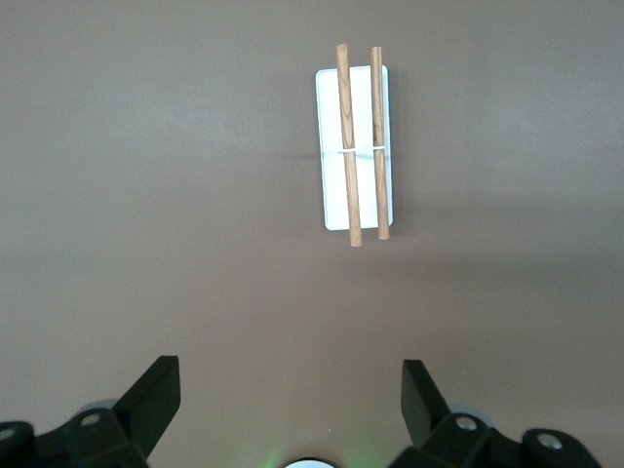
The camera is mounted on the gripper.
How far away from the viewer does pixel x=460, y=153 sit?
Approximately 57.5 centimetres
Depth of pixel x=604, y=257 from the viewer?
Approximately 59.7 centimetres
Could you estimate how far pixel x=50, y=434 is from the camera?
Approximately 10.7 centimetres
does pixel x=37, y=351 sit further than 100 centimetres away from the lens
No
